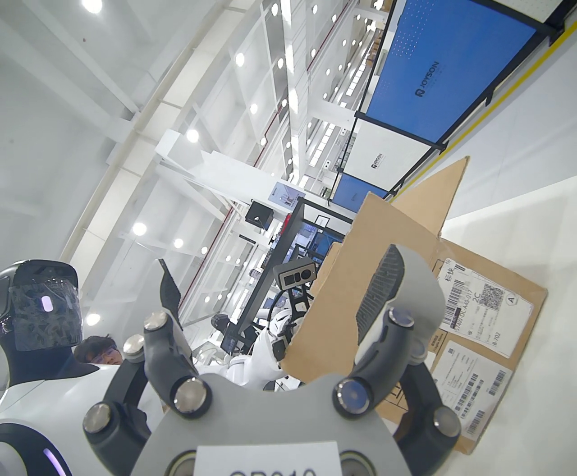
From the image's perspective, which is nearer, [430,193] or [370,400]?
[370,400]

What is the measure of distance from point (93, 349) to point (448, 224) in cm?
183.2

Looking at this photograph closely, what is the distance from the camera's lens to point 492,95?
5.853ft

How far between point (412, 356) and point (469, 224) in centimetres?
55.6

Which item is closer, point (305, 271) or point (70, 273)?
point (305, 271)

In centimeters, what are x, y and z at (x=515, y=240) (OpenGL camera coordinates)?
(38.9, -0.9, -32.7)

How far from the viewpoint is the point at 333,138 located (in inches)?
235.20

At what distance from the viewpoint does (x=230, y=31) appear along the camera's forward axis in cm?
331.3

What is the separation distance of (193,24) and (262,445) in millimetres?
4780

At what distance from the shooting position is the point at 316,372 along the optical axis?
0.876ft

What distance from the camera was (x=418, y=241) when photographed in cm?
27.8

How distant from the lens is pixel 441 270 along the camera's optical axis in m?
0.269

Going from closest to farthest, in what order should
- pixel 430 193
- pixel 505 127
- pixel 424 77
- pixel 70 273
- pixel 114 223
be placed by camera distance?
1. pixel 430 193
2. pixel 70 273
3. pixel 505 127
4. pixel 424 77
5. pixel 114 223

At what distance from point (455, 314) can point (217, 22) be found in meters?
4.907

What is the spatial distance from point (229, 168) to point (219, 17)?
251.7 centimetres

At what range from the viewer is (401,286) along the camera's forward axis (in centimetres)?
7.8

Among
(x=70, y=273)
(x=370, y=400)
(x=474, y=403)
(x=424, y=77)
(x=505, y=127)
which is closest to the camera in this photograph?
(x=370, y=400)

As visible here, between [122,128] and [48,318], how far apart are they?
362.5 centimetres

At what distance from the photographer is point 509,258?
322mm

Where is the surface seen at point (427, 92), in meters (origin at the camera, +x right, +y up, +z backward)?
(1.531, 1.474, -2.099)

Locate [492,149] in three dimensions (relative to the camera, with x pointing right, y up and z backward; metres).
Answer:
(1.597, 0.638, -1.486)

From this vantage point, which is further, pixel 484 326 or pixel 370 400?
pixel 484 326

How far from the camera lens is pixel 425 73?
6.371ft
